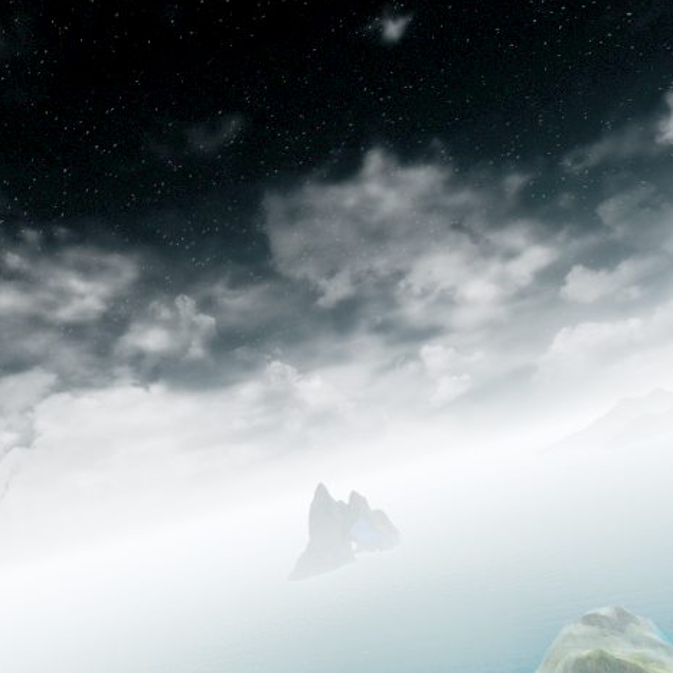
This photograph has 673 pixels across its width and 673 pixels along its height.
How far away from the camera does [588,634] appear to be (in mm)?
61464

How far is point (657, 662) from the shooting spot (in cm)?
5463

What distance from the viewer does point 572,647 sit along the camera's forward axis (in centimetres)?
5929

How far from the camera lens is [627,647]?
5890cm

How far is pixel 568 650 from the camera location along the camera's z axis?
58881 millimetres

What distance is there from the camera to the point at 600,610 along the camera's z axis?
66.2m

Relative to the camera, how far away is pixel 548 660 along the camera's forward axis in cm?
6131
